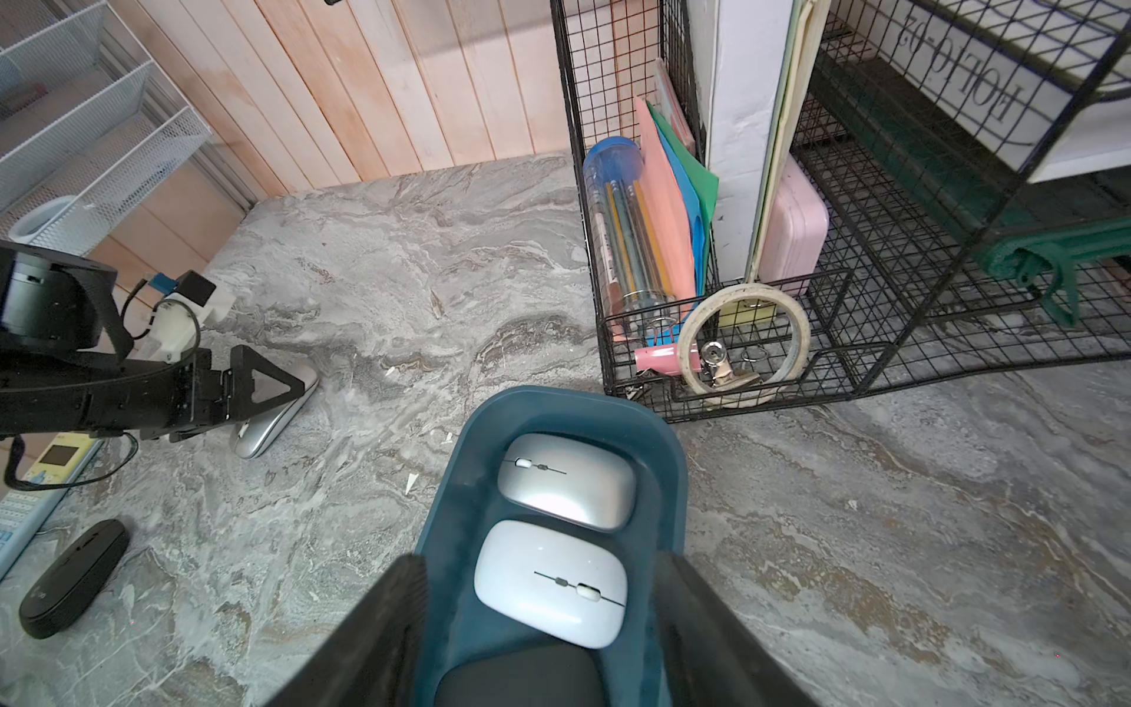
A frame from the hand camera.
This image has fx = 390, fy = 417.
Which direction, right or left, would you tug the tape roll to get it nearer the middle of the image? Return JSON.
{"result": "left"}
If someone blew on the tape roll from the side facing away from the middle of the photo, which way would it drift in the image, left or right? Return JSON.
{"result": "left"}
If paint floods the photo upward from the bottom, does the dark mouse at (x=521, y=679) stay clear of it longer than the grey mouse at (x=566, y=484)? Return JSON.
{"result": "no"}
